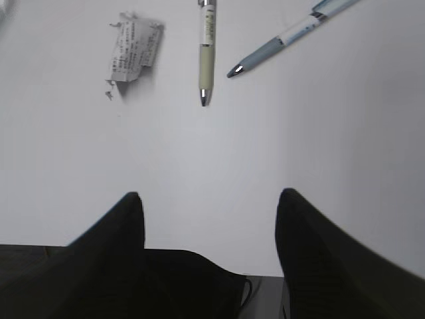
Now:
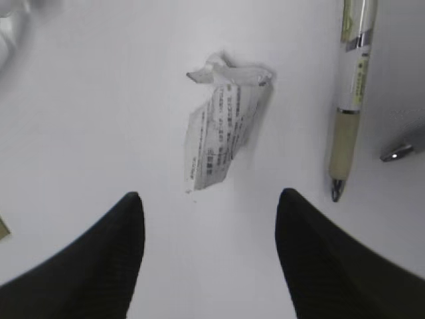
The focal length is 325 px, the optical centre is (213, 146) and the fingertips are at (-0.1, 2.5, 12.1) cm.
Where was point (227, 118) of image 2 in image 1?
[126, 39]
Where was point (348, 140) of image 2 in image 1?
[205, 63]
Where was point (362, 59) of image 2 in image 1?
[208, 13]
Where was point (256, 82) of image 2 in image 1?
[148, 25]
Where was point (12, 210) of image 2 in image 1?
out of view
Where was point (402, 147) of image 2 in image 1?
[238, 68]
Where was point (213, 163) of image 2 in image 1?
[116, 65]
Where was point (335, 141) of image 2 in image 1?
[199, 65]
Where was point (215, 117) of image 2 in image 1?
[119, 39]
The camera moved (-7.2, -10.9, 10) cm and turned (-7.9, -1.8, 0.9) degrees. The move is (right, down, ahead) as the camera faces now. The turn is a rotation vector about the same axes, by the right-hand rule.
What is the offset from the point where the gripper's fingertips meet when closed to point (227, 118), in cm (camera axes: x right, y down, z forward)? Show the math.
Same point in image 1: (126, 39)
Lens distortion: small
Corrected for the turn = (126, 39) rotated by (7.9, 1.8, -0.9) degrees = (130, -11)
Parallax in y = -11 - 118 = -129 px
Pixels from centre = -11 - 146 = -157 px
Depth = (focal length * move down - pixels from centre * move ahead) / parallax = (325 * (-10.9) - (-157) * 10) / (-129) = (-3542.5 - (-1570)) / (-129) = -1972.5 / (-129) = 15.3 cm
Right of the camera = (x - centre x) * depth / focal length = (227 - 213) * 15.3 / 325 = 0.7 cm
Down from the camera = (y - centre y) * depth / focal length = (118 - 146) * 15.3 / 325 = -1.3 cm
Offset = (right, down, depth) - fingertips = (0.7, -1.3, 15.3) - (-0.1, 2.5, 12.1) = (0.8, -3.8, 3.2) cm
Between the fingers? no
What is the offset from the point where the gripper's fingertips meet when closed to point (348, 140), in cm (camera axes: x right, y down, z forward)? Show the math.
Same point in image 1: (205, 63)
Lens distortion: small
Corrected for the turn = (205, 63) rotated by (7.9, 1.8, -0.9) degrees = (213, 13)
Parallax in x = 213 - 348 = -135 px
Pixels from centre = 213 - 213 = 0 px
Depth = (focal length * move right - pixels from centre * move ahead) / parallax = (325 * (-7.2) - 0 * 10) / (-135) = (-2340 - 0) / (-135) = -2340 / (-135) = 17.3 cm
Right of the camera = (x - centre x) * depth / focal length = (348 - 213) * 17.3 / 325 = 7.2 cm
Down from the camera = (y - centre y) * depth / focal length = (140 - 146) * 17.3 / 325 = -0.3 cm
Offset = (right, down, depth) - fingertips = (7.2, -0.3, 17.3) - (-0.1, 2.5, 12.1) = (7.3, -2.8, 5.2) cm
Between the fingers? no
